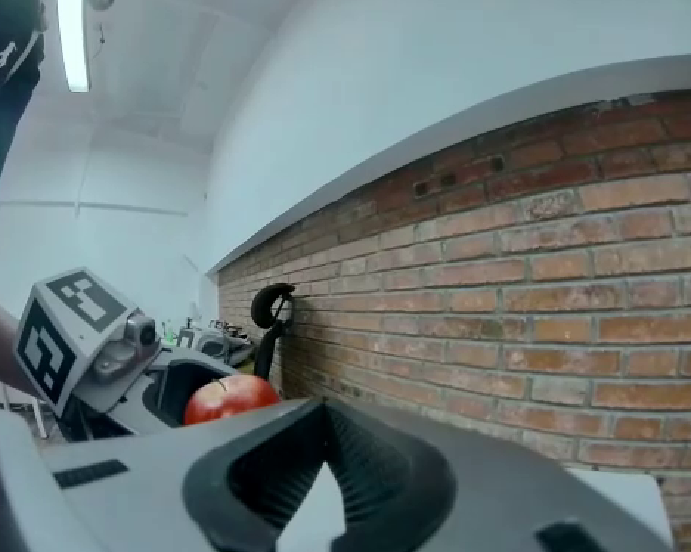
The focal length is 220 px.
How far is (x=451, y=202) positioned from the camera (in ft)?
1.578

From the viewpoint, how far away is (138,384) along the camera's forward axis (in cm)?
11.5

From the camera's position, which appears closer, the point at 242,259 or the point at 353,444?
the point at 353,444

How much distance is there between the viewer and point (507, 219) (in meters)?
0.391

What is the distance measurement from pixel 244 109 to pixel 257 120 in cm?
46.8

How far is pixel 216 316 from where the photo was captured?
2.019 m

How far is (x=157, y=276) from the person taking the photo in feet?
5.673

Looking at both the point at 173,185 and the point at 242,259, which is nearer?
the point at 242,259

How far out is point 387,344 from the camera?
583 millimetres

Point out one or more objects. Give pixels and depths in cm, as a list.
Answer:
- apple (231, 397): 13.5 cm

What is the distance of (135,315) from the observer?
139 mm

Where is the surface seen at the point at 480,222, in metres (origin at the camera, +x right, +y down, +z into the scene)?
(0.284, -0.117, 0.432)

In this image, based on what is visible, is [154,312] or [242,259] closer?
[242,259]

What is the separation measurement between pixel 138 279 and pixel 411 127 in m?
2.364

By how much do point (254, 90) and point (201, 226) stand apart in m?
1.423

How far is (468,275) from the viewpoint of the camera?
0.445 meters

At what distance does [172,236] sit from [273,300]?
190.8 cm

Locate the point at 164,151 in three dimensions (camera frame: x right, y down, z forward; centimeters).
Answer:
(-190.4, -137.1, 184.7)
